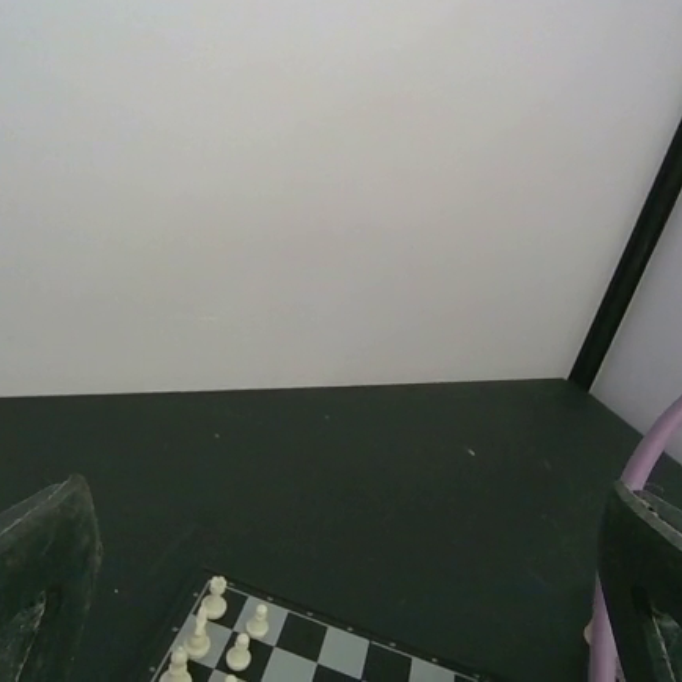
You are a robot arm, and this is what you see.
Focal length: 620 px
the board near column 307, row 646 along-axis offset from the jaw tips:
21.3 centimeters.
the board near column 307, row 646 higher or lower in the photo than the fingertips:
Lower.
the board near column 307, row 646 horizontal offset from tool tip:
Left 3.1 centimeters.
